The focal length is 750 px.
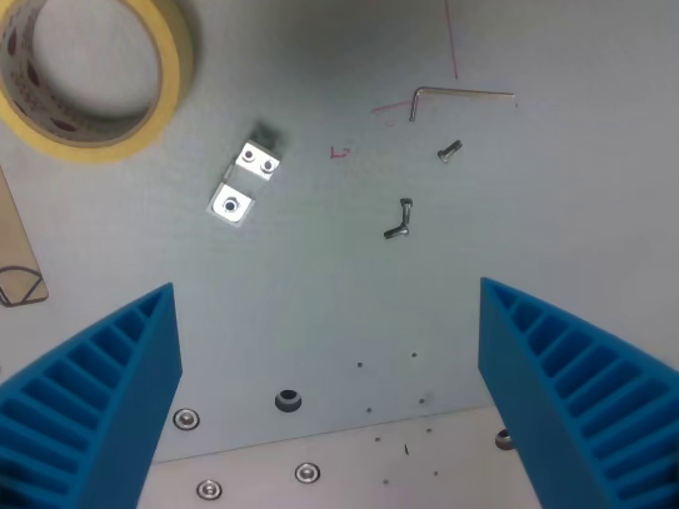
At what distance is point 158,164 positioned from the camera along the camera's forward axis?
34.4 cm

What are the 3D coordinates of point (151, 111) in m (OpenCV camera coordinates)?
(-0.077, -0.058, 0.308)

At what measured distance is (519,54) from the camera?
1.082ft

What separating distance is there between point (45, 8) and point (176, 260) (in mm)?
125

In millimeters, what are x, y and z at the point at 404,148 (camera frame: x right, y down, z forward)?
(30, -49, 346)

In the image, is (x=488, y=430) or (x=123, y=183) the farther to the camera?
(x=488, y=430)

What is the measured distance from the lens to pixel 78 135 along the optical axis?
1.042ft

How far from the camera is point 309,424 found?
1.347 ft

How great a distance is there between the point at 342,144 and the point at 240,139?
46mm

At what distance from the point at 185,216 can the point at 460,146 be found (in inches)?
5.20

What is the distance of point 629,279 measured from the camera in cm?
38.0

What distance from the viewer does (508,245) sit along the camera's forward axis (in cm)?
37.0

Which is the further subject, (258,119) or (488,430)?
(488,430)

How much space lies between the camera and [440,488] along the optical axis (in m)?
0.43

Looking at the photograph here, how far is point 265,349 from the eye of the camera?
1.277 ft

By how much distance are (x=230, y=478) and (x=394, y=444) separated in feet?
0.31

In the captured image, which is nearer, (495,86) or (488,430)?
(495,86)

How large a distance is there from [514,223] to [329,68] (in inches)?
4.57

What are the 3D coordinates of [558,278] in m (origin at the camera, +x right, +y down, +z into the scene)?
(0.108, 0.012, 0.378)

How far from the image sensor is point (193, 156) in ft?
1.12
